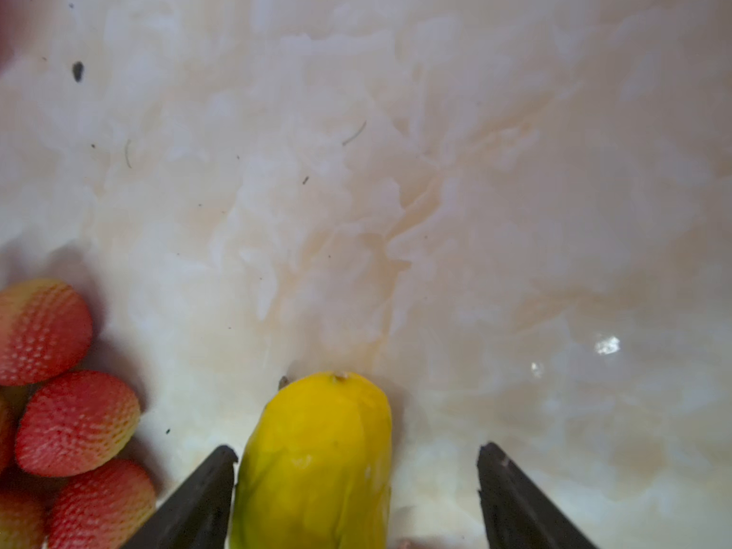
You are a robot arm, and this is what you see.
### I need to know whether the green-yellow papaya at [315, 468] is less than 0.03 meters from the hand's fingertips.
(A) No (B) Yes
B

